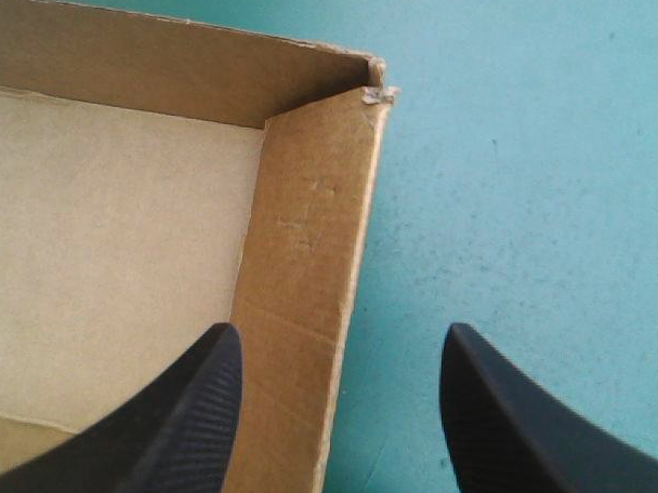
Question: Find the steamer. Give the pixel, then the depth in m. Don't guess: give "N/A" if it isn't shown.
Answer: N/A

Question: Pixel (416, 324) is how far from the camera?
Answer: 0.286 m

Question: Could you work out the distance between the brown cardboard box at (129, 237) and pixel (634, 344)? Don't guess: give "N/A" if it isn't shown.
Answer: 0.267 m

